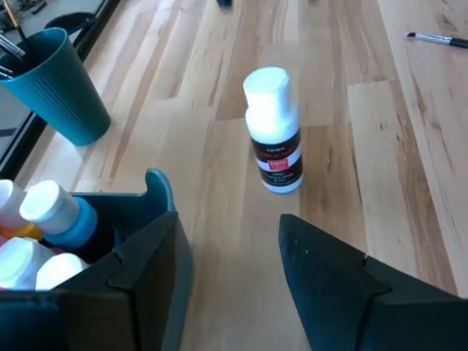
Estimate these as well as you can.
Estimate how far the white bottle at (272, 118) sits to the left or right of the gripper tips. A rough figure will do.
right: 32 mm
Is the white bottle at (272, 118) still farther away than 200 mm along the line the tool tip is pointing? Answer yes or no.
no
Is the teal cup at (54, 88) beyond where the jaws end up after a 90 mm advance along their pointing direction? Answer yes or no.
yes
Find the depth of the black label at (276, 151). A rough figure will do.
around 210 mm
